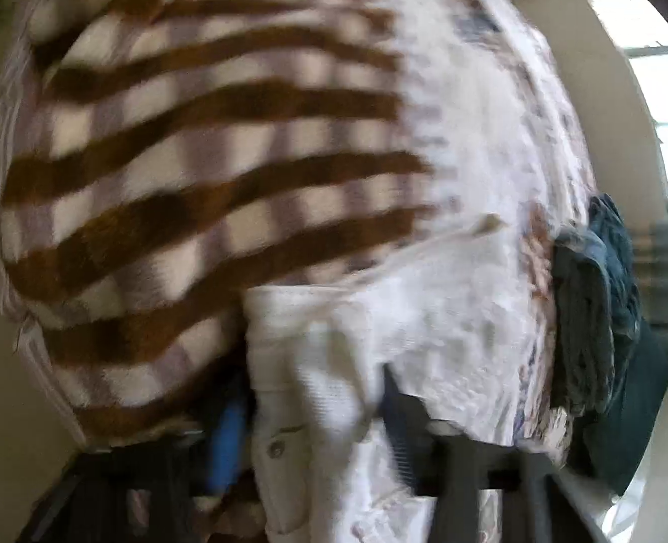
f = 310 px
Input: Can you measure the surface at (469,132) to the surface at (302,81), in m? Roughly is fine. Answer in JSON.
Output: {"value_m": 0.14}
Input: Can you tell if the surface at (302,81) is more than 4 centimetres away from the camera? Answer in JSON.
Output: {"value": true}
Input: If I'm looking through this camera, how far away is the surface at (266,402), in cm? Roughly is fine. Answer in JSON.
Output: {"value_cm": 9}
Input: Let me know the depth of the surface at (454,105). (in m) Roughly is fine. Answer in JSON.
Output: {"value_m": 0.19}
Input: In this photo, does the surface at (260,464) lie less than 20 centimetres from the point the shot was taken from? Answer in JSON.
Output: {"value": true}
